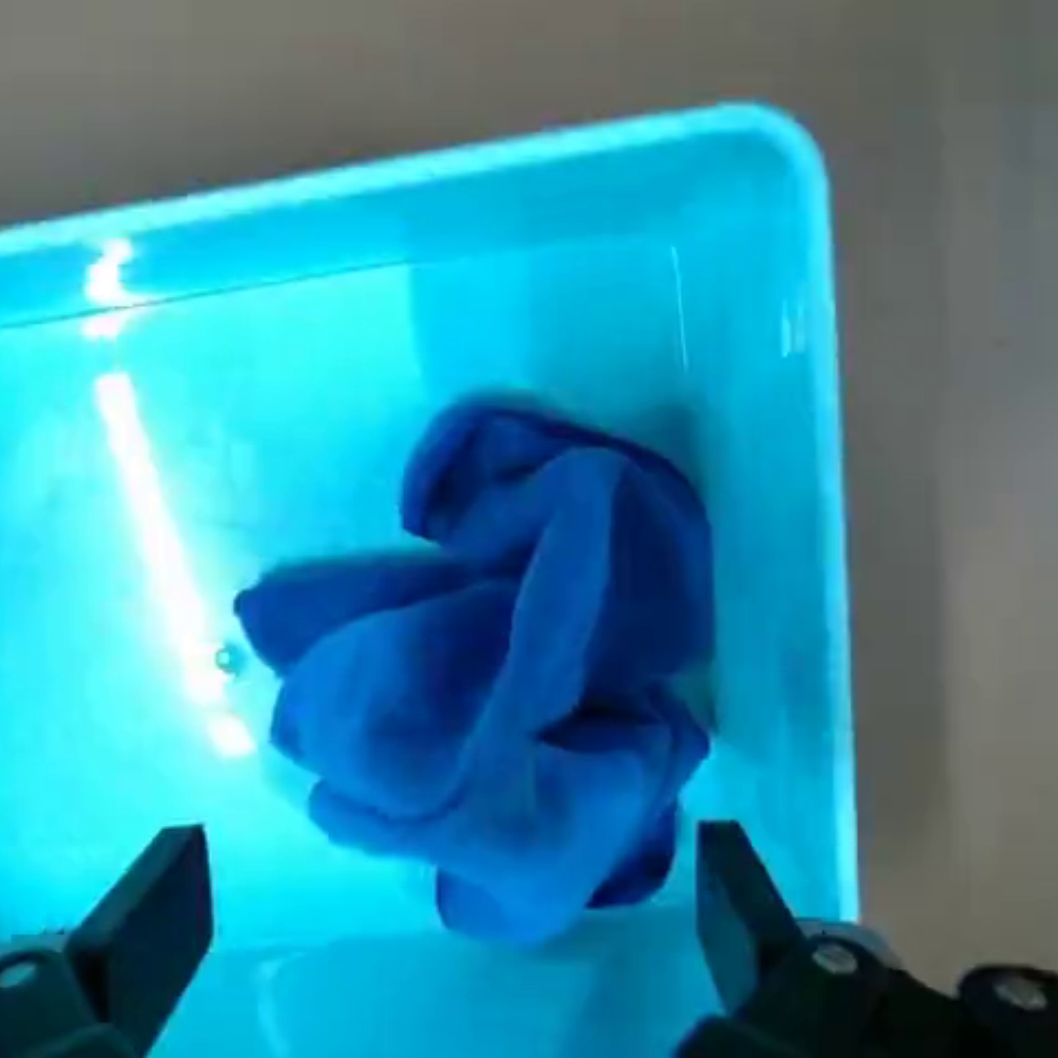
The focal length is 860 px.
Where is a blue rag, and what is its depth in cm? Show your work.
Position in the image: (483, 715)
Edges: (337, 840), (702, 515)
Size in the image = √((702 − 337)² + (840 − 515)²) = 489 px
True size ≈ 13.0 cm
Distance = focal length × true size ÷ size in the image = 860 × 13.0 ÷ 489 = 22.9 cm
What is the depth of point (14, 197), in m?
0.24
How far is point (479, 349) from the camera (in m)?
0.24
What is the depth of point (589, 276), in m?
0.23
